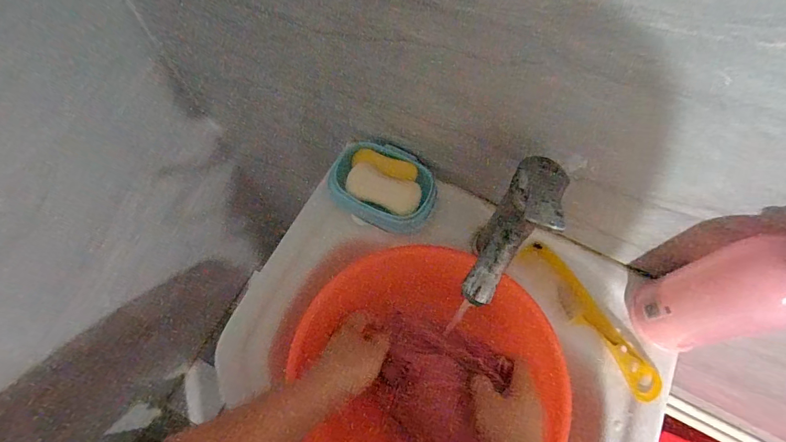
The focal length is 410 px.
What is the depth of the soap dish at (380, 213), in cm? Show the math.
Edges: (334, 161), (433, 210)
Real span across the view ≈ 13.5 cm
Span in the image = √((433 - 334)² + (210 - 161)²) = 110 px
Distance from the camera = focal length × real span / span in the image = 410 × 13.5 / 110 = 50.3 cm
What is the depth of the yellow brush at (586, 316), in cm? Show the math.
Edges: (530, 243), (657, 397)
Real span across the view ≈ 23.6 cm
Span in the image = √((657 - 530)² + (397 - 243)²) = 200 px
Distance from the camera = focal length × real span / span in the image = 410 × 23.6 / 200 = 48.4 cm
